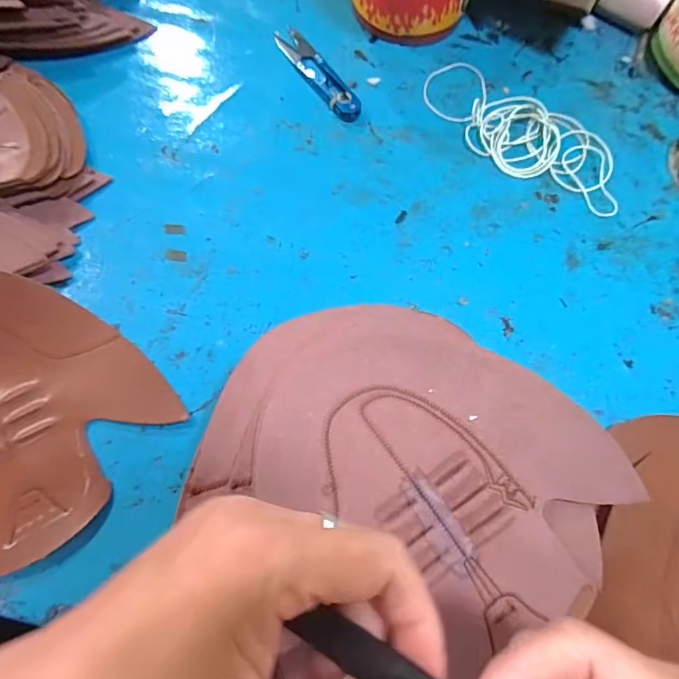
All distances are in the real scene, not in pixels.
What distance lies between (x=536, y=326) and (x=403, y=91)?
0.716 ft

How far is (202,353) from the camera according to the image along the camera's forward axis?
0.296 meters

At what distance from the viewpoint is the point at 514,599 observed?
21.0cm

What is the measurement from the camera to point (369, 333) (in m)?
0.253

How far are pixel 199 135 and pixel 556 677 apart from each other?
375mm

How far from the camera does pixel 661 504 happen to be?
0.867 ft

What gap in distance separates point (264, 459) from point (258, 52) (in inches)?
13.38

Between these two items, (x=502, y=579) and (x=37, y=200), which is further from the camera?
(x=37, y=200)

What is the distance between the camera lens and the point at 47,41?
0.356 meters

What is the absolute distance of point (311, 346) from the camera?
24.9cm

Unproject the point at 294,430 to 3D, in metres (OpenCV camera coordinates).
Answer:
(-0.022, 0.044, 0.226)

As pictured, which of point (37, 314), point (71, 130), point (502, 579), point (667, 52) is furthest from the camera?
point (667, 52)

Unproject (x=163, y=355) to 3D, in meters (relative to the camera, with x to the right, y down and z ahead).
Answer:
(-0.112, 0.010, 0.294)

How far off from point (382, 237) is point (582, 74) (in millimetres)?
235

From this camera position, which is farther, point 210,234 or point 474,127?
point 474,127

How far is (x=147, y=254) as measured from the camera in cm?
31.6

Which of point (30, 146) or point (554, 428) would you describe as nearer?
point (554, 428)

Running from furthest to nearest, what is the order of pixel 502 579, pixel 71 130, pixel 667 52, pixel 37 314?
pixel 667 52
pixel 71 130
pixel 37 314
pixel 502 579

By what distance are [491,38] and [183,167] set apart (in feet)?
0.932

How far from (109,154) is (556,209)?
0.333 metres

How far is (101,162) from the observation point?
33.7 cm

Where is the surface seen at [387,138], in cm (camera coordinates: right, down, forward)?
(3.7, -15.6, 35.9)

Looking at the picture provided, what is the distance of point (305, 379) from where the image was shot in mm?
239
